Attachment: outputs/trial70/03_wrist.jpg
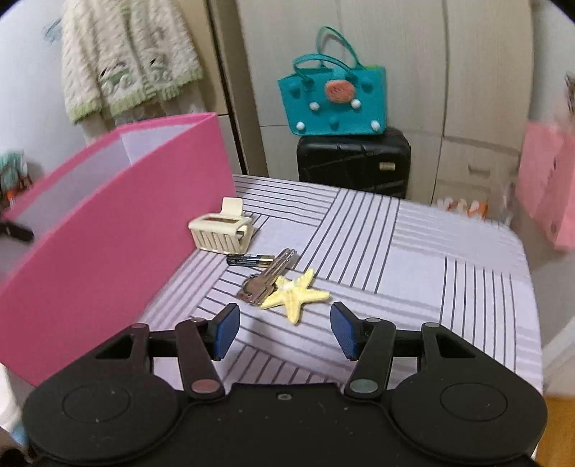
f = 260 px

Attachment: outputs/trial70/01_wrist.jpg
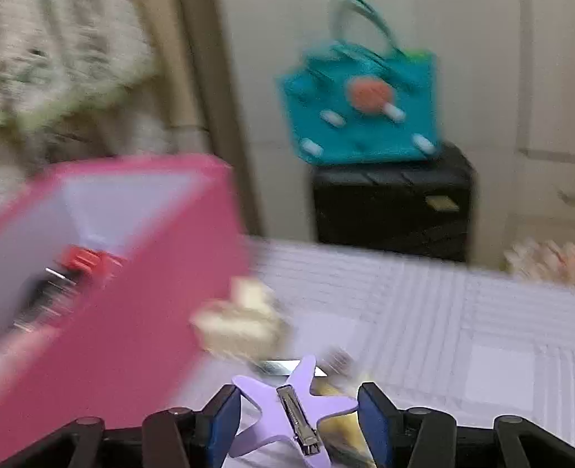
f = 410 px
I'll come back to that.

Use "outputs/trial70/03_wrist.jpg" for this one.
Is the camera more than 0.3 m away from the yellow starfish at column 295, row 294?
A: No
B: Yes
A
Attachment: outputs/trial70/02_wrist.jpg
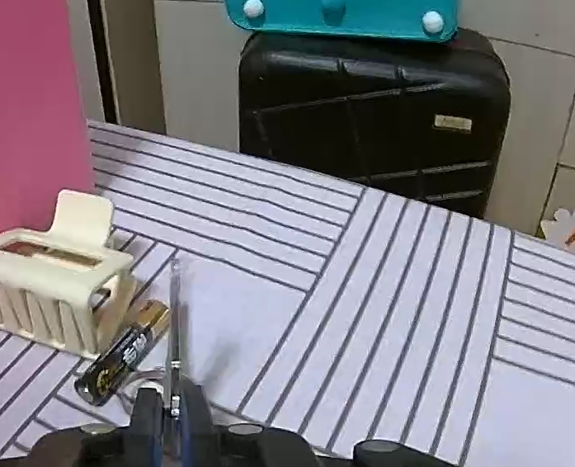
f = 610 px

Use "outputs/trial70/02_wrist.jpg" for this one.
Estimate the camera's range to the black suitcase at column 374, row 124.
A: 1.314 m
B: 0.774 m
B
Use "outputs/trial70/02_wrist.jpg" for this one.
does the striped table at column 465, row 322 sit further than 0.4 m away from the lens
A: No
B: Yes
A
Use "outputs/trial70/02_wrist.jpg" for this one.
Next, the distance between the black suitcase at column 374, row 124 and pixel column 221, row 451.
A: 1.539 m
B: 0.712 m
B
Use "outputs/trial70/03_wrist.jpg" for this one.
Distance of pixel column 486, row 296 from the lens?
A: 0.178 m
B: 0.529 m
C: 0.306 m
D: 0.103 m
A
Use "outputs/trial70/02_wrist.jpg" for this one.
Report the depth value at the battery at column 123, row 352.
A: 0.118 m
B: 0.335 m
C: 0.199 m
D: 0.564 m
C
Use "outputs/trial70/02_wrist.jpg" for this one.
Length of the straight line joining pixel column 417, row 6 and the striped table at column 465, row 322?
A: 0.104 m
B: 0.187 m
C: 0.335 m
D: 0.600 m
D
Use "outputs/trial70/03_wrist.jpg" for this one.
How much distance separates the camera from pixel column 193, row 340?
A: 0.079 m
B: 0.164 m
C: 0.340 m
A
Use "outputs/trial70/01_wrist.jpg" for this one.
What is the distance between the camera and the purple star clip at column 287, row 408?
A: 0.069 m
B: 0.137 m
B
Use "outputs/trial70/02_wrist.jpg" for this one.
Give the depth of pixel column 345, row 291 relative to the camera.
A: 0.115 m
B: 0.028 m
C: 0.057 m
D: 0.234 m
D
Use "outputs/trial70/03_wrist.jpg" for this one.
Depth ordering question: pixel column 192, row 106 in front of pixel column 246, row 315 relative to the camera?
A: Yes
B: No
B
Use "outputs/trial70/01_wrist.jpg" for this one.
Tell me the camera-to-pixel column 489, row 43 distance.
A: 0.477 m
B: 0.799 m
B
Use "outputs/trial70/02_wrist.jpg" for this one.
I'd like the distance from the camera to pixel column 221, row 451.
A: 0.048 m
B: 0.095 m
B
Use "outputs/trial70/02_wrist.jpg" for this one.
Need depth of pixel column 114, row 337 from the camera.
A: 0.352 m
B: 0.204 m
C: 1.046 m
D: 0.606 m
B
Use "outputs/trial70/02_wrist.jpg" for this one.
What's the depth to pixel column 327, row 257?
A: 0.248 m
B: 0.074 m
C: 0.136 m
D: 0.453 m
A
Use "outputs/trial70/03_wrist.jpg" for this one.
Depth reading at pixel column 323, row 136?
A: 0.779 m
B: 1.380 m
A
